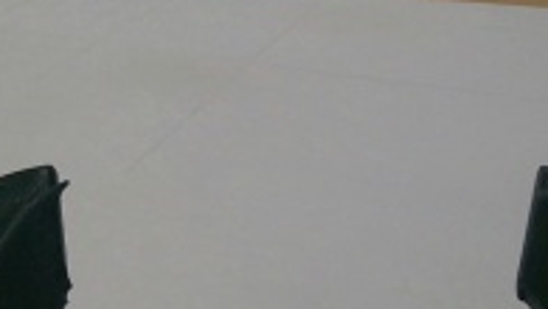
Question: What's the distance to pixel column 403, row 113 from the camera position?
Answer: roughly 31.3 centimeters

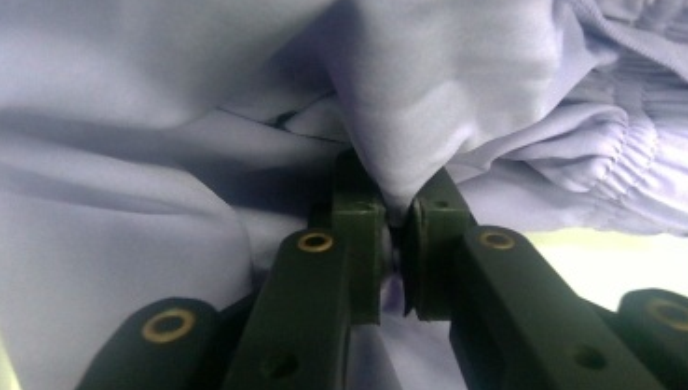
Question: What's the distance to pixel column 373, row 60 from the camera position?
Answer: roughly 7.9 centimeters

